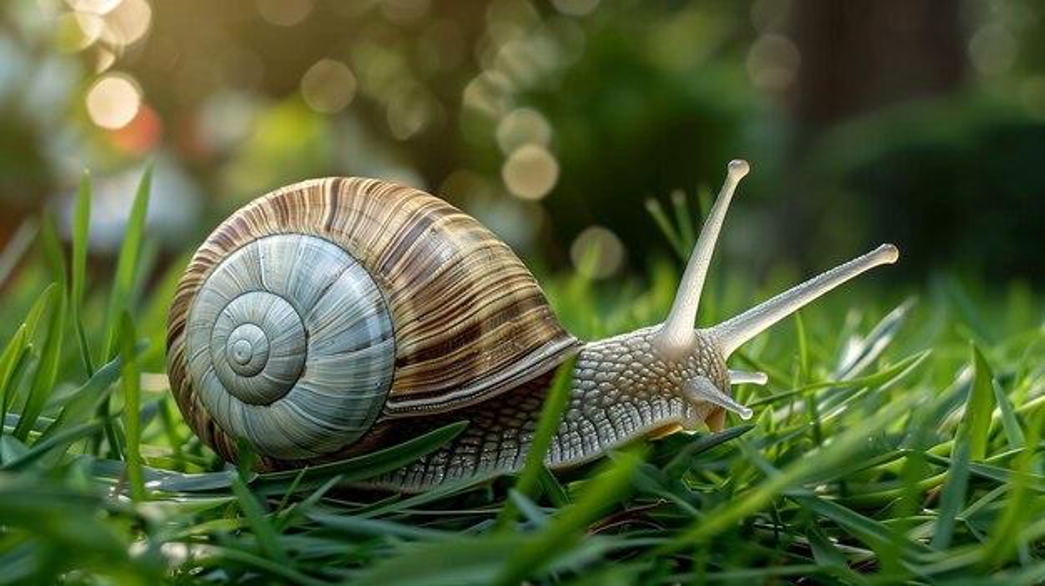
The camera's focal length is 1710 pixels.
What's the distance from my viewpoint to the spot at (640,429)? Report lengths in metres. About 0.173 m.
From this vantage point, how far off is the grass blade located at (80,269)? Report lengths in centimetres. It's about 17.8 cm away.
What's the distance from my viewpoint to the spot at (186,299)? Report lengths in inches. Its depth is about 7.0 in.
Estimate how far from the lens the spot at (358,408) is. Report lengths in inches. Maybe 6.7 in.
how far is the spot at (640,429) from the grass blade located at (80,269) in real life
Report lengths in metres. Best guess: 0.061 m.
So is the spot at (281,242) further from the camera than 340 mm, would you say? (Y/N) N
